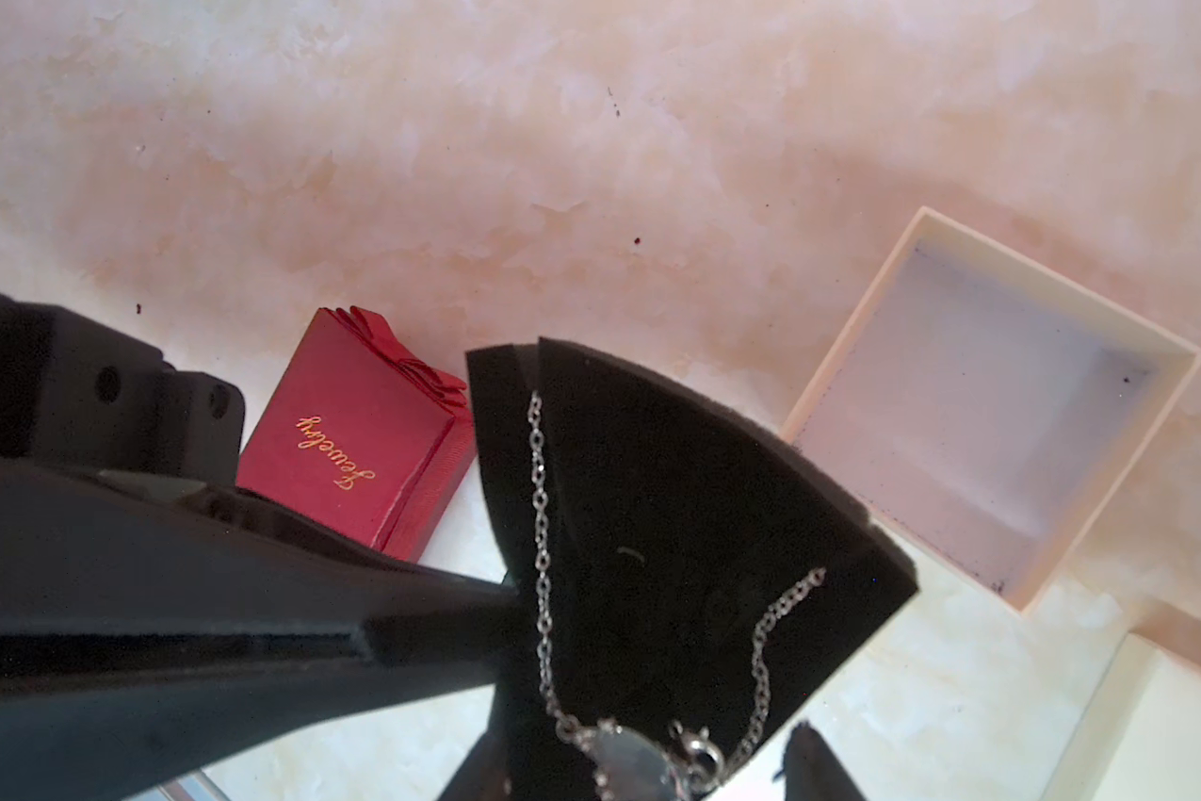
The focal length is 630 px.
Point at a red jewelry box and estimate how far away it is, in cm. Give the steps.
Location: (357, 453)
Edges: (278, 384), (459, 478)
Apparent size = √((459 − 278)² + (478 − 384)²) = 204 px
True size ≈ 8.7 cm
Distance = focal length × true size / apparent size = 630 × 8.7 / 204 = 26.9 cm
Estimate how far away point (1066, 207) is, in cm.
21.3
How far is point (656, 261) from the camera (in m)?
0.26
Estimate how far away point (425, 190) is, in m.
0.30
